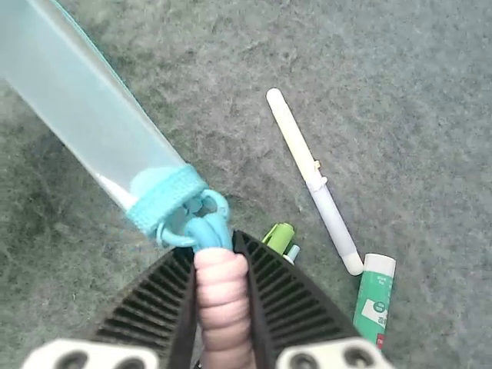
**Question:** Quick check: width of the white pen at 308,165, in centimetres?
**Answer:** 1.4 cm

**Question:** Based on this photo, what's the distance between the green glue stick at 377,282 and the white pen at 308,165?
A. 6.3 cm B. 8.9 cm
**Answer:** B.

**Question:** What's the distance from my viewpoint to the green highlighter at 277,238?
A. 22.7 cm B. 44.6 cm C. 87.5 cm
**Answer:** A.

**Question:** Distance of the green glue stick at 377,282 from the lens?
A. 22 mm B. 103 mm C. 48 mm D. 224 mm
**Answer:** D.

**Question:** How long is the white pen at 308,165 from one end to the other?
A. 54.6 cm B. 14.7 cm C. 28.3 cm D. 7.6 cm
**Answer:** B.

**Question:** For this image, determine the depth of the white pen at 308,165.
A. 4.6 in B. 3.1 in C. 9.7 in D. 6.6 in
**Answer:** C.

